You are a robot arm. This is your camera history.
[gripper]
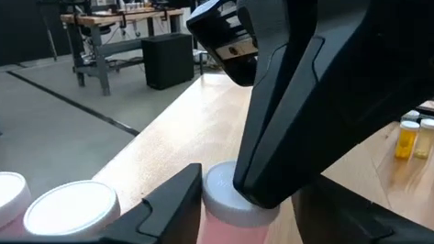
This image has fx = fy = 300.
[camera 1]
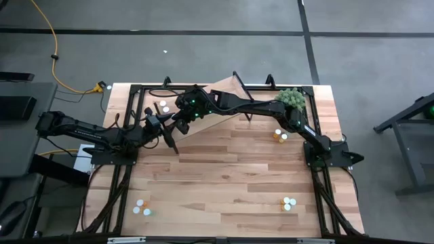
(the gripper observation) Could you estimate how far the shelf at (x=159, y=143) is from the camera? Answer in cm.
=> 25
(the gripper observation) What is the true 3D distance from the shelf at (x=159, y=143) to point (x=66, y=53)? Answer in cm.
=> 505
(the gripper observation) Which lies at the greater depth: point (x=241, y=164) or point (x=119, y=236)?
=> point (x=241, y=164)
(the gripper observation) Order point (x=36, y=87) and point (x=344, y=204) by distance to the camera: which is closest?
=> point (x=344, y=204)
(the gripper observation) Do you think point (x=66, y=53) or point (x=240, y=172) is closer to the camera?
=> point (x=240, y=172)
